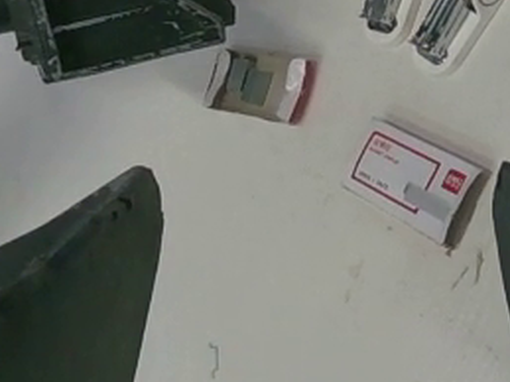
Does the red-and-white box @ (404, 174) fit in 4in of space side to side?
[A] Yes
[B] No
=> A
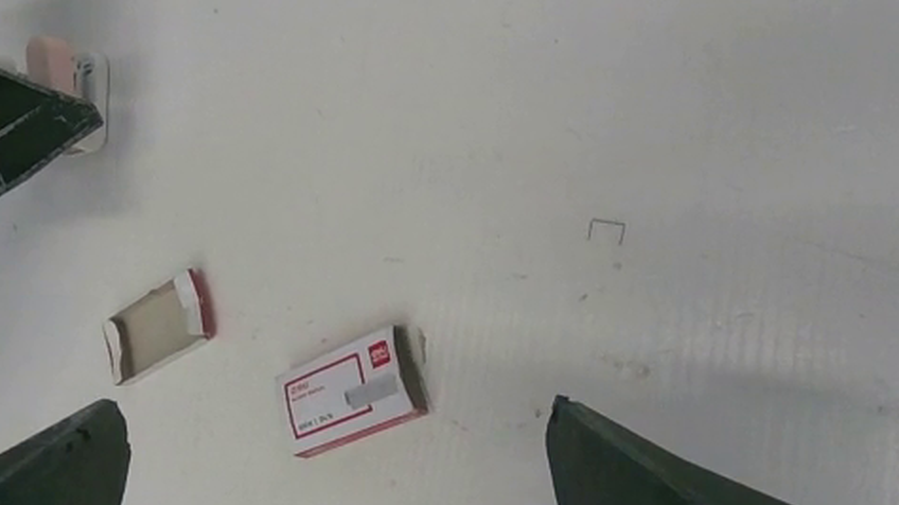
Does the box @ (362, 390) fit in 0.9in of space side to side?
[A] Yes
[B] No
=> B
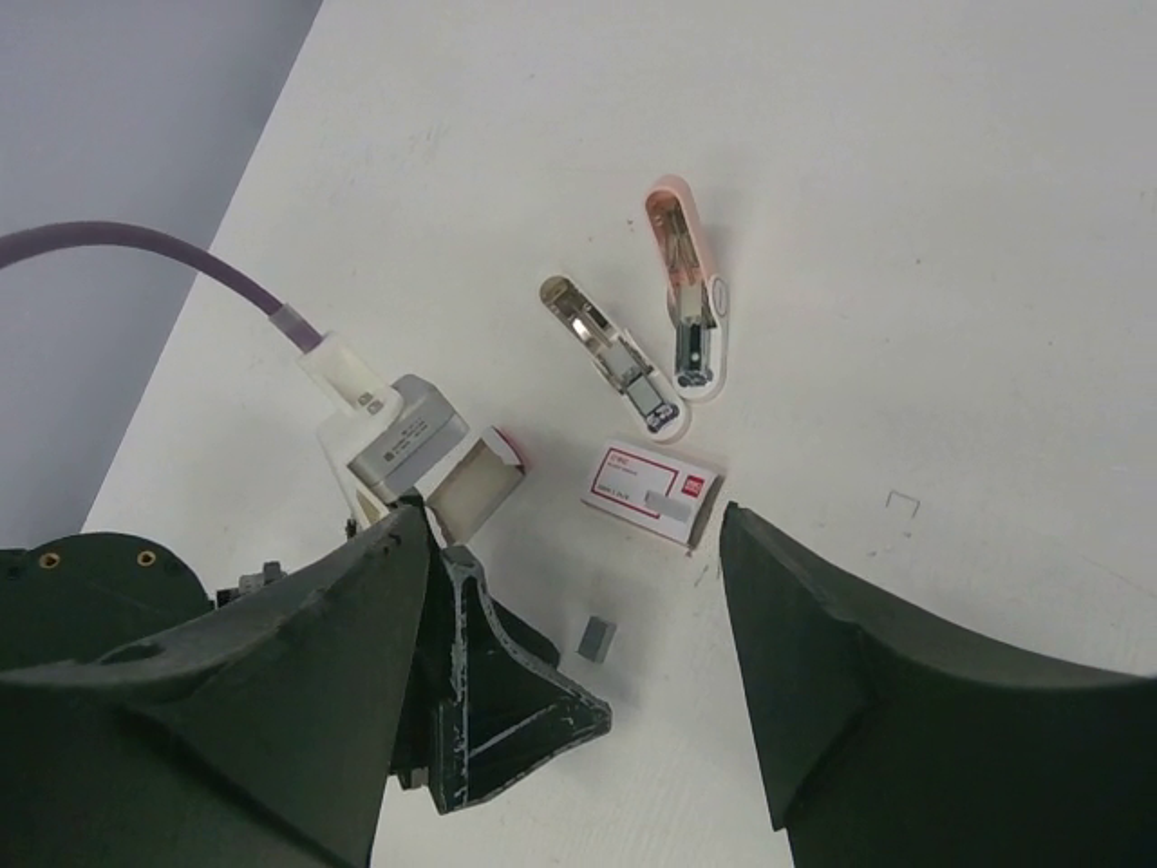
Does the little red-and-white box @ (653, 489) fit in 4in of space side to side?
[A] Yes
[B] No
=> A
